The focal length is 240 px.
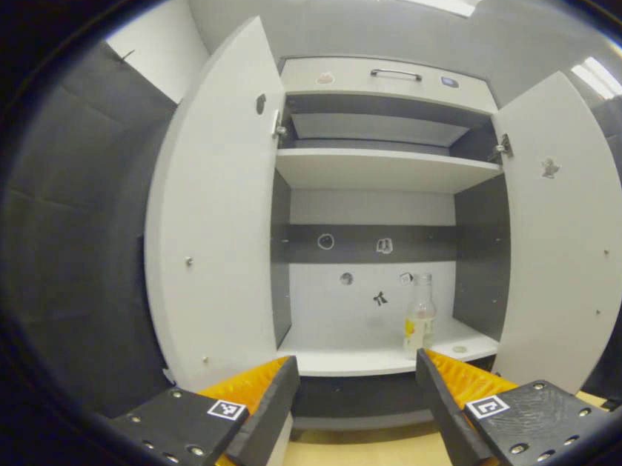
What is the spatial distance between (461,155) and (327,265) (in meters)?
0.552

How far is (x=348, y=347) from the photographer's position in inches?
19.24

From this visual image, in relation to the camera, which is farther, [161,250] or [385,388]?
[385,388]

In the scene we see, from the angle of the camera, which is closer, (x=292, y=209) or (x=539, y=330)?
(x=539, y=330)

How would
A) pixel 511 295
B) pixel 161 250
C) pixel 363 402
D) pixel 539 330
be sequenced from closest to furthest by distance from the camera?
pixel 161 250 → pixel 539 330 → pixel 511 295 → pixel 363 402

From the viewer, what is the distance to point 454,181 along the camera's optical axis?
51.9 centimetres

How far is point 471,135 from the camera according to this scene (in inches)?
19.64

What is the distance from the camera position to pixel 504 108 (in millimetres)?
328

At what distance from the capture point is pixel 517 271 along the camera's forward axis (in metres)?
0.333

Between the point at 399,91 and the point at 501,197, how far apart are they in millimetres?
360

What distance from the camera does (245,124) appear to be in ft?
0.891

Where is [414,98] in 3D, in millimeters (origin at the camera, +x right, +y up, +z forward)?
(211, 344, 408)

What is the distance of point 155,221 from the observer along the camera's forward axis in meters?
0.139

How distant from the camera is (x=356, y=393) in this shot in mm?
514

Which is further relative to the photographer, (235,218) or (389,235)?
(389,235)

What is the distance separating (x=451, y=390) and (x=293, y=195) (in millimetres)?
650

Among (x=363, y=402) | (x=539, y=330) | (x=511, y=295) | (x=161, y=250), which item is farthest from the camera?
(x=363, y=402)

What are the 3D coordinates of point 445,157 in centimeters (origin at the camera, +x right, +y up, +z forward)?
(26.7, 17.9, 40.2)

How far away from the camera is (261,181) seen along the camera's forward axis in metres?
0.370

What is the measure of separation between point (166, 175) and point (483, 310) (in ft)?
2.175

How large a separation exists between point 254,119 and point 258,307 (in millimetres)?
316

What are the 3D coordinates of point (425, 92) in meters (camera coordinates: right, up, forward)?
(0.240, 0.368, 0.400)

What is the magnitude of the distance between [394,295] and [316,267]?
247mm
